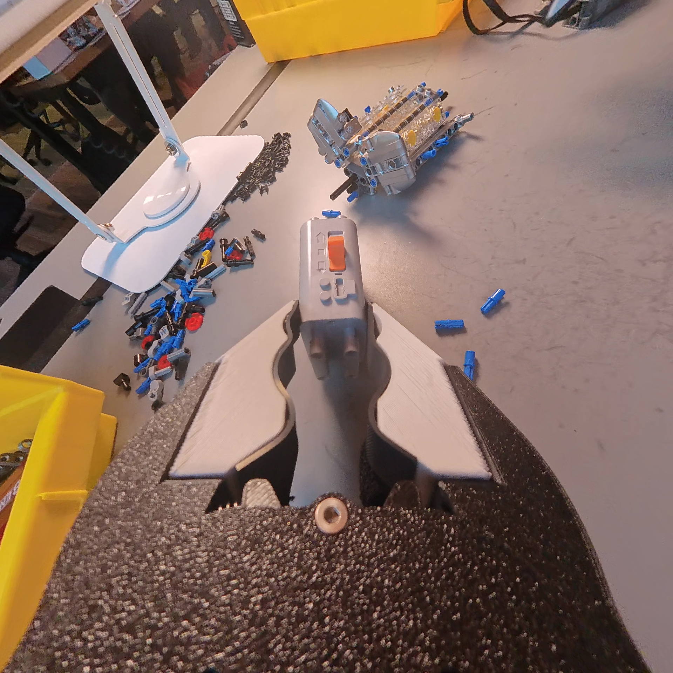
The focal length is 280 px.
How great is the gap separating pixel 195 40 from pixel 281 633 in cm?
243.9

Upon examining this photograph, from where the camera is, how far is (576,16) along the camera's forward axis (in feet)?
0.78

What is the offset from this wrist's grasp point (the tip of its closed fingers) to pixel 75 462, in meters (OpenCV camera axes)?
(-0.152, 0.087, 0.011)

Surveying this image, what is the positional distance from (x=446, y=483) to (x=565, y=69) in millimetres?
334

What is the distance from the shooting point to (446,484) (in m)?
0.06

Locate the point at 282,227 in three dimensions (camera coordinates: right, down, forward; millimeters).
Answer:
(-48, -97, 252)

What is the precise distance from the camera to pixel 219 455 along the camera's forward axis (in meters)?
0.07

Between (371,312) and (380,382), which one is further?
(380,382)

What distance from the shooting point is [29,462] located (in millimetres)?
154

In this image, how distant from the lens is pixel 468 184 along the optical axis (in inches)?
8.13

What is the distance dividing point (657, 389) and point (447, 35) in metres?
0.39

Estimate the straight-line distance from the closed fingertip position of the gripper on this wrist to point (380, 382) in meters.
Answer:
0.05

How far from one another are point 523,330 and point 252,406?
0.477ft

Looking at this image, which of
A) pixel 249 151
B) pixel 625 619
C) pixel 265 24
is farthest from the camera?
pixel 265 24

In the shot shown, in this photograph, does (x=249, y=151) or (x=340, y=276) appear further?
(x=249, y=151)

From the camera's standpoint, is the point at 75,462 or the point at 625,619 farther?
the point at 75,462

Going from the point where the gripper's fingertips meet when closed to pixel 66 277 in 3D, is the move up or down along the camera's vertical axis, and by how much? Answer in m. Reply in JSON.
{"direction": "up", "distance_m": 0.057}

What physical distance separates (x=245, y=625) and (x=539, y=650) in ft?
0.13

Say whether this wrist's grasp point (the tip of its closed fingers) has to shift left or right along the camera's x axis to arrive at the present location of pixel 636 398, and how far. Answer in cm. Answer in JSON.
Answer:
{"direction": "right", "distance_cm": 13.3}

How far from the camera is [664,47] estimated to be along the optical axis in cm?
20.3

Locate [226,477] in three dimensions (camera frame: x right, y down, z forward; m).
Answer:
(-0.024, 0.031, 0.062)

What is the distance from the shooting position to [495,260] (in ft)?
0.57

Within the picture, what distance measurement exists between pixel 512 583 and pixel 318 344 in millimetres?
100

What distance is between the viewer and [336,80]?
1.099 feet

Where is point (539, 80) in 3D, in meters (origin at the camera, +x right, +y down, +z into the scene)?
(0.164, -0.206, 0.228)

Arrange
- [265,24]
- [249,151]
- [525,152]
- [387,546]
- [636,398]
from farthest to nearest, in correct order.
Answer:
[265,24], [249,151], [525,152], [636,398], [387,546]

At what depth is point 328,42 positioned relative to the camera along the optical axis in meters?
0.36
